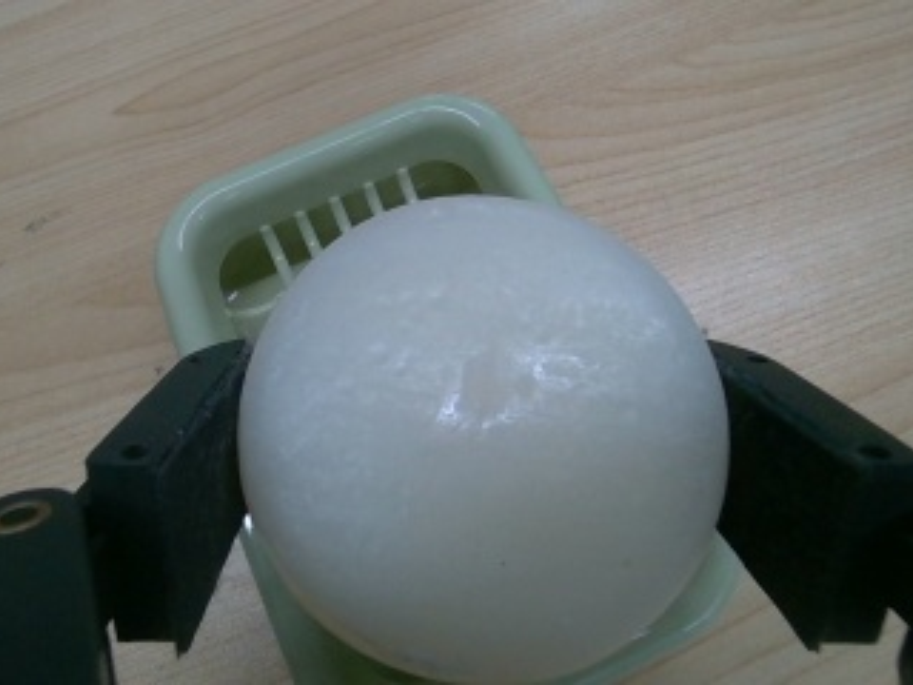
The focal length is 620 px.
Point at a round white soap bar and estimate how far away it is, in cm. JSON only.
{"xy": [483, 446], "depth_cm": 6.7}
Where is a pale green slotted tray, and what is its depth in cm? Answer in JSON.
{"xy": [435, 149], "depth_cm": 14.2}
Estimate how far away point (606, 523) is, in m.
0.068
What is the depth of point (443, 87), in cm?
17.6
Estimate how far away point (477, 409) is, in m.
0.068
